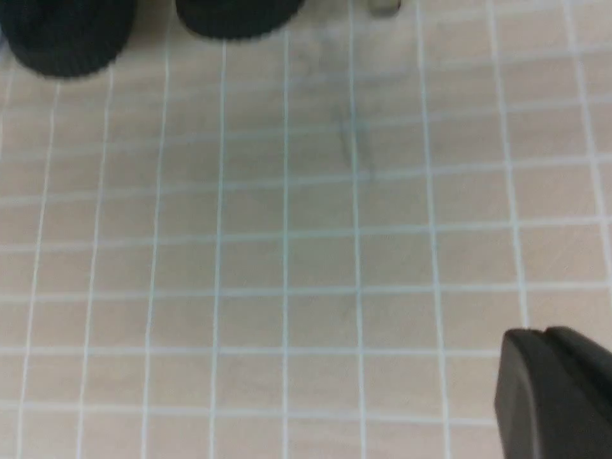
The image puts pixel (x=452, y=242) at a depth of 35.4 cm.
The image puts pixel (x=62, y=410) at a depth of 39.7 cm.
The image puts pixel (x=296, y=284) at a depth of 37.4 cm.
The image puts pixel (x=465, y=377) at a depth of 33.2 cm.
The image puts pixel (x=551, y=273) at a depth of 33.4 cm.
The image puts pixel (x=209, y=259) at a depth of 39.5 cm.
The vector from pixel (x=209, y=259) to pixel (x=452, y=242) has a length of 16.1 cm.
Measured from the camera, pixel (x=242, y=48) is 43.4 cm away.
